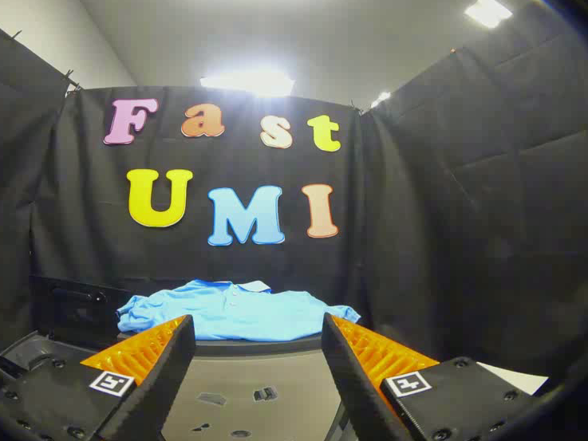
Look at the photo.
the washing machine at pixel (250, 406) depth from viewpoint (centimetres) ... 29.9
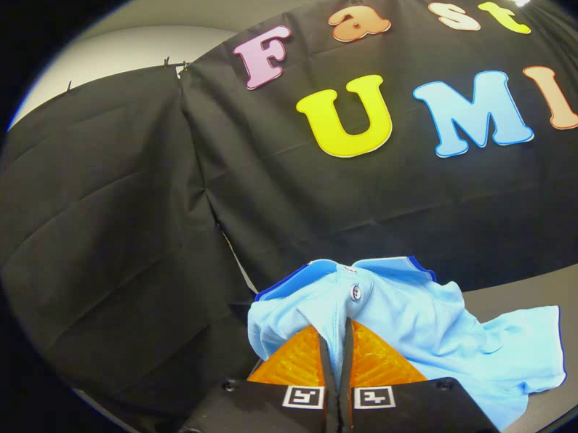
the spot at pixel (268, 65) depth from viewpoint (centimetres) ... 81.0
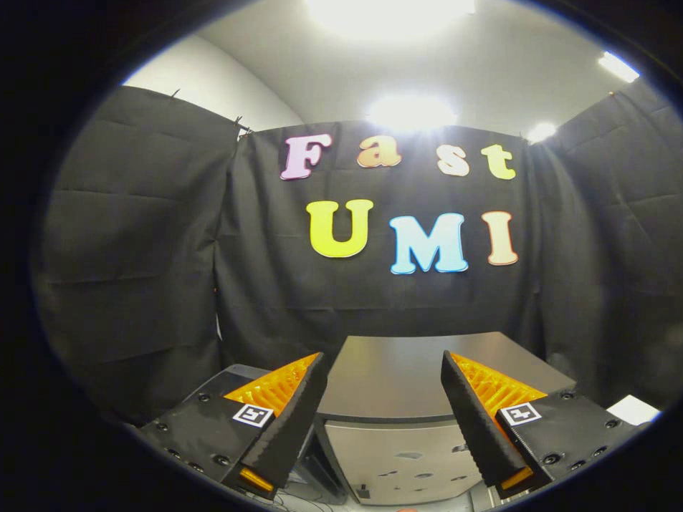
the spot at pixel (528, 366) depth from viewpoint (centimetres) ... 23.3
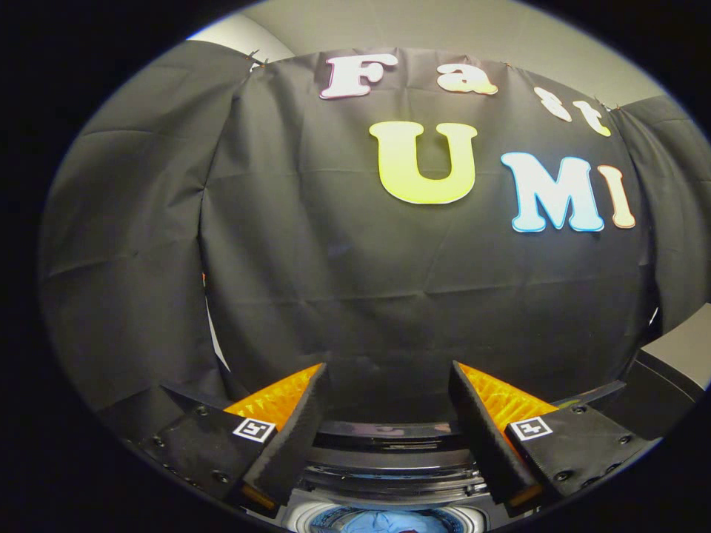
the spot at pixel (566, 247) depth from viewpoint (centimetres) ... 54.5
